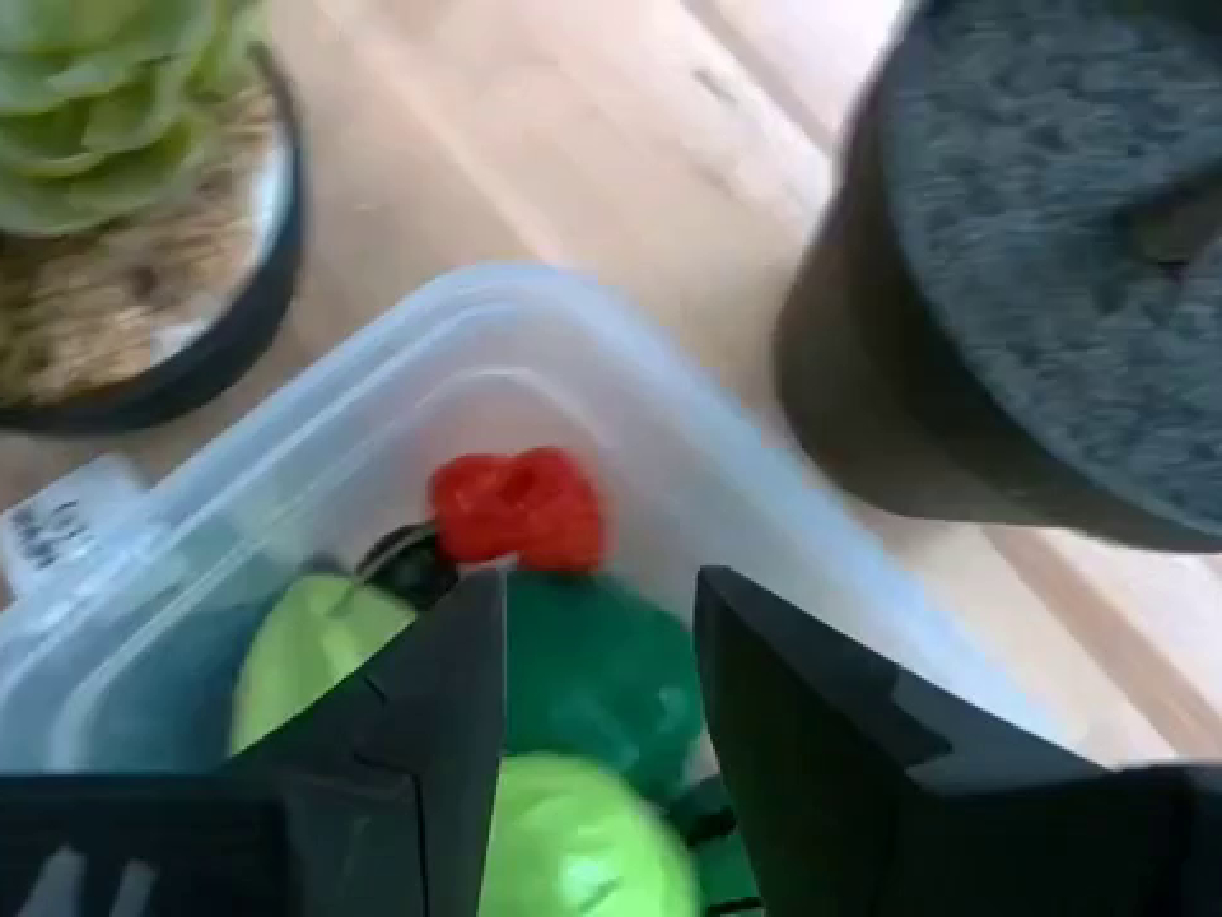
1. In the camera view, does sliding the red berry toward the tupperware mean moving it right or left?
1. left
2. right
1
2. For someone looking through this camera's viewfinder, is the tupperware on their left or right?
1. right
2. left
2
